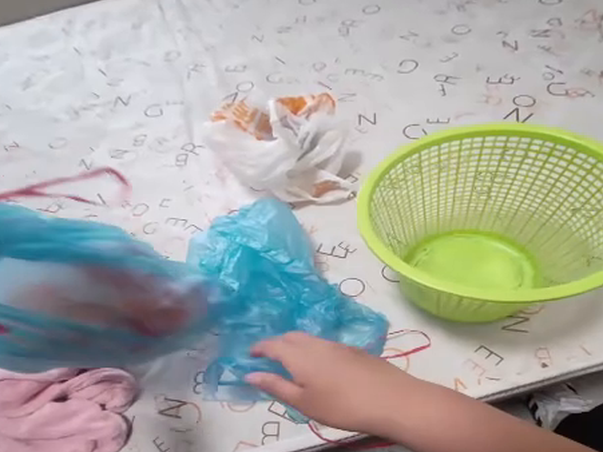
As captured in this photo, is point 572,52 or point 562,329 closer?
point 562,329

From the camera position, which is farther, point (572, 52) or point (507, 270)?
point (572, 52)

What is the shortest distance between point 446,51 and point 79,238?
32.79 inches

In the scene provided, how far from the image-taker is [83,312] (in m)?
0.39

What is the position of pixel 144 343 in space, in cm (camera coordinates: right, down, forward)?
(-16.2, 16.1, 42.0)

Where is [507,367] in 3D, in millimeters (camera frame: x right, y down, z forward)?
(250, 226, 456)

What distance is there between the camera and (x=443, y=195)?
1.706 feet

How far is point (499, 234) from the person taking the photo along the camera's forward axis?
0.56 metres

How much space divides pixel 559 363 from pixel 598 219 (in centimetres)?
22.8

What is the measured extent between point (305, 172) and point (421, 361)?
1.364 ft

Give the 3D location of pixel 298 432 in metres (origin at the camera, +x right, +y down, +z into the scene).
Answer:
(-0.005, 0.323, 0.444)

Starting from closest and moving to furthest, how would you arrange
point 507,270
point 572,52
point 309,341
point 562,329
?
point 309,341 < point 562,329 < point 507,270 < point 572,52

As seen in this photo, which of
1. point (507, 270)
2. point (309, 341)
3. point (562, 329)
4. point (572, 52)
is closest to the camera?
point (309, 341)

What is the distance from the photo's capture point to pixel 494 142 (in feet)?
1.48

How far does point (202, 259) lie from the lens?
0.55m

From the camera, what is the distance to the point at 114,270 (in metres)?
0.40

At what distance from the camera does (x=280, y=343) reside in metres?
0.33

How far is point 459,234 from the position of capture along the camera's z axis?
591mm

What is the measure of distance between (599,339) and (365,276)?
312 mm

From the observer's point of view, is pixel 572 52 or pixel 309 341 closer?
pixel 309 341

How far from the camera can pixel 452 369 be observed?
1.527ft

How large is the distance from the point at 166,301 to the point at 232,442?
25.5cm

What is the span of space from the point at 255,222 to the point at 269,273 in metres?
0.09
